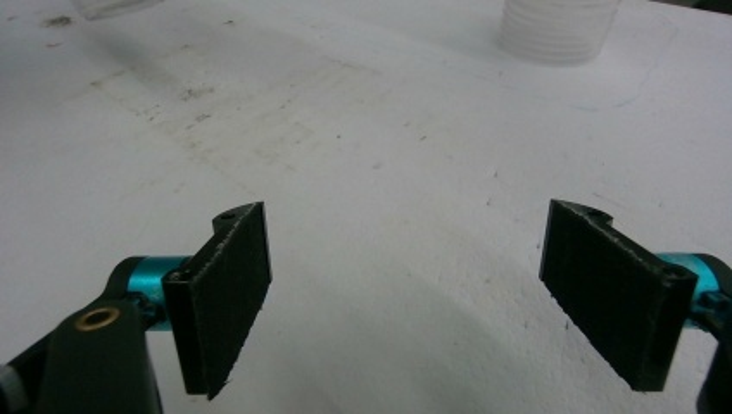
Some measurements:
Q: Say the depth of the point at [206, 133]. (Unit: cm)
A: 20.5 cm
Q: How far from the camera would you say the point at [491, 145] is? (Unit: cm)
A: 19.0 cm
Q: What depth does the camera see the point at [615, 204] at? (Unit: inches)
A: 6.3 in
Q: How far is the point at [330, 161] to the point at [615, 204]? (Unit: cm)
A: 12.9 cm
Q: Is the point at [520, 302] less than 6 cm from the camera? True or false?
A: false
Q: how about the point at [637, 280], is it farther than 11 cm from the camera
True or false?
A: false
